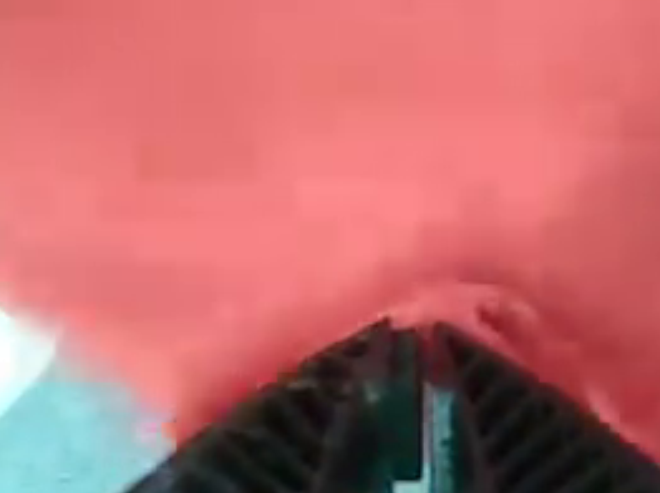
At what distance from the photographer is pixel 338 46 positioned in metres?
0.152

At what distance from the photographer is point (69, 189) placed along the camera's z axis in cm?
18.2

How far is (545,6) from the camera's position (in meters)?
0.140

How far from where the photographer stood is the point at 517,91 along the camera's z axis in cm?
14.9

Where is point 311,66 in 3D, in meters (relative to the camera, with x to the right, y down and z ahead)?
(-0.003, -0.024, 0.155)

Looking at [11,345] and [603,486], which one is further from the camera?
[11,345]

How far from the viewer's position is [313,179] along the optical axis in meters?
0.167

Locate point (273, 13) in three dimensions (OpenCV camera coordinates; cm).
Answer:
(-0.7, -3.1, 15.1)

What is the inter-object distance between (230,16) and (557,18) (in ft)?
0.142

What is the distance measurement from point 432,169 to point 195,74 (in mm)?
35

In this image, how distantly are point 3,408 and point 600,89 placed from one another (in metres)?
0.138

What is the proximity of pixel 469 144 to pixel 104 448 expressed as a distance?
0.362ft

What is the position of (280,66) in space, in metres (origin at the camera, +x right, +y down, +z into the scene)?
(-0.007, -0.024, 0.156)

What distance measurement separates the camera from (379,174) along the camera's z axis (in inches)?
6.45

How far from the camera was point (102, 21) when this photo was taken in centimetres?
16.0

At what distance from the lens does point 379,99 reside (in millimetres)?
156

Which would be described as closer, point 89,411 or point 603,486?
point 603,486

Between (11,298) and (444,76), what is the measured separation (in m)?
0.093

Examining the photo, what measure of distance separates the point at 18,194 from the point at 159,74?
0.037 meters

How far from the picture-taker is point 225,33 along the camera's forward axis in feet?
0.509
